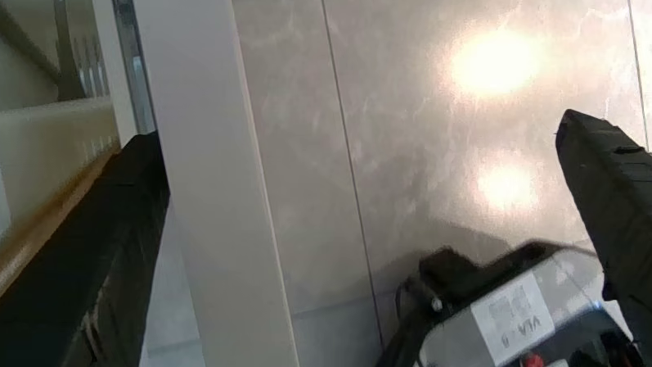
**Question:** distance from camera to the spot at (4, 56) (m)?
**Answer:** 0.290

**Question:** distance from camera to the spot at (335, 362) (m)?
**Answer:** 0.923

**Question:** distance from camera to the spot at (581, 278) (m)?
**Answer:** 0.735

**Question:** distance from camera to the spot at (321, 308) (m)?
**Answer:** 0.910

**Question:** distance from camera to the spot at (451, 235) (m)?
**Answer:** 0.961

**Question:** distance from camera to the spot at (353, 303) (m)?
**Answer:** 0.923

